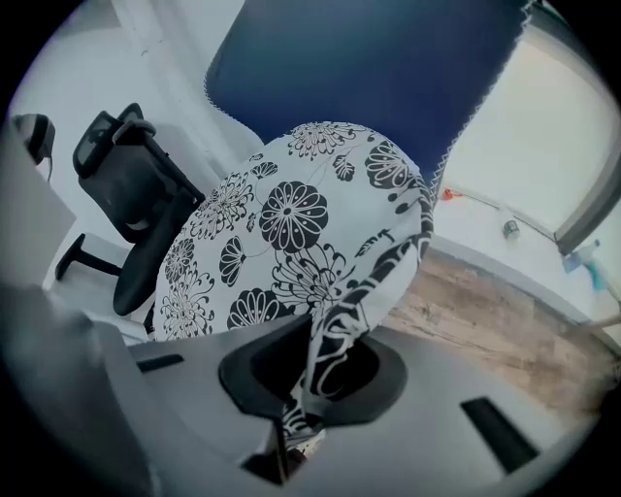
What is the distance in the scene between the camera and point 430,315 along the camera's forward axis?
481 mm

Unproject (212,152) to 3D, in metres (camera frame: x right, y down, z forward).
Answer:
(-0.420, -0.388, 0.482)

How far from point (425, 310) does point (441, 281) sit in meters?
0.154

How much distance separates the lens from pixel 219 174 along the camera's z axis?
1.916ft

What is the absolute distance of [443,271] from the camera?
1.785 ft

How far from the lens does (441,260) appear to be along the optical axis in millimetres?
565

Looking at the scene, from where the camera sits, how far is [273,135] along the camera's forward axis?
0.245 m

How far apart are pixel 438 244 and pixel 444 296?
9.28 inches

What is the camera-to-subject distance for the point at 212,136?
1.426ft

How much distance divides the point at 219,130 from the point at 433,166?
70.7 centimetres

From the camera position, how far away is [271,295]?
13.6cm

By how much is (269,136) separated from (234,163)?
1.363ft

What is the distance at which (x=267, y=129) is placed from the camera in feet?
0.784

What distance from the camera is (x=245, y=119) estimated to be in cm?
23.8

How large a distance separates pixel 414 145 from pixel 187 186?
696mm

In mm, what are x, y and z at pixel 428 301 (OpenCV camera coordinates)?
(497, 242, 516)

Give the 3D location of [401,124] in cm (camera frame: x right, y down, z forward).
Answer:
(9.7, -13.3, 12.0)
